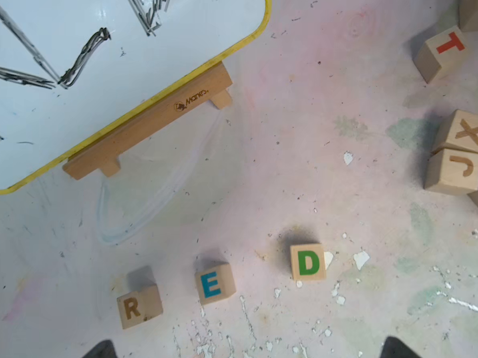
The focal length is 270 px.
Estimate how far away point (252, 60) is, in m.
0.308
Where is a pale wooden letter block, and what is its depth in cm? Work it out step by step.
Pixel: (444, 51)
Opposite edges: (432, 37), (452, 71)
Size in pixels = sqrt((452 - 432)^2 + (71 - 37)^2) = 39 px
Actual size: about 3.4 cm
Depth = focal length * actual size / size in pixels = 270 * 3.4 / 39 = 23.5 cm
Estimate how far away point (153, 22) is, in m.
0.224
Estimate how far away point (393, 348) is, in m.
0.085
